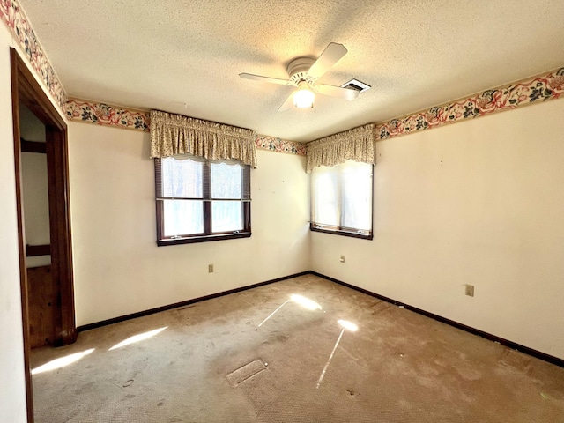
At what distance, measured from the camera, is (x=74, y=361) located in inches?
80.4

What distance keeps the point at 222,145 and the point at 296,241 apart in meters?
2.03

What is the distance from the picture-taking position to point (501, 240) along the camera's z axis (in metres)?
2.26

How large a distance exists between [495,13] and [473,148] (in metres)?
1.37

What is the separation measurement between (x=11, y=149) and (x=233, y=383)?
1.93 metres

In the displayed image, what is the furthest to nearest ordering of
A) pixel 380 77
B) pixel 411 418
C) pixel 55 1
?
pixel 380 77 → pixel 411 418 → pixel 55 1

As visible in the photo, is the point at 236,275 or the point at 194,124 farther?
the point at 236,275

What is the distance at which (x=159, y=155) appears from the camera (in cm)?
281

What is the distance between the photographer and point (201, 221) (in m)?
3.29

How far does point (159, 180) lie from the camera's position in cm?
290

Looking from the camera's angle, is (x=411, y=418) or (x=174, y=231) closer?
(x=411, y=418)

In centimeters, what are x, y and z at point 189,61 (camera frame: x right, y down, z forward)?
(-69, -112, 180)

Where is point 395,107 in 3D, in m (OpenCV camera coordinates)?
(1.27, -1.17, 2.71)

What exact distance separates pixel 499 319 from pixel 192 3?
3.46 meters

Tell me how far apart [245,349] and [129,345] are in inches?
43.5

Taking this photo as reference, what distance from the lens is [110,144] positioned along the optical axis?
2.62 m

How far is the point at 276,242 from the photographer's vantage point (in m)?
3.99

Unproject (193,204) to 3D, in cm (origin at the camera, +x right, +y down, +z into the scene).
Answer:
(-118, -10, 321)

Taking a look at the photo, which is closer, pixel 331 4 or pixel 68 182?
pixel 331 4

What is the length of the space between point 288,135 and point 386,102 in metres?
1.60

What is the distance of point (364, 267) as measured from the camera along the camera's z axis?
3521mm

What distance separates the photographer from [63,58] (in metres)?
1.78

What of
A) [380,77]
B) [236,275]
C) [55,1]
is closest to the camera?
[55,1]
